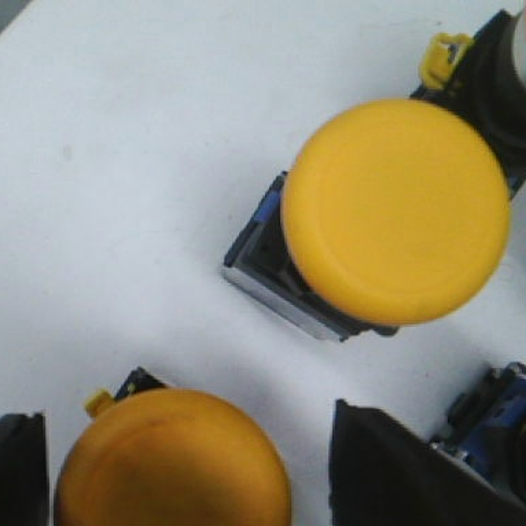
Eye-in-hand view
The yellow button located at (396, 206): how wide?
Somewhere near 3.8 cm.
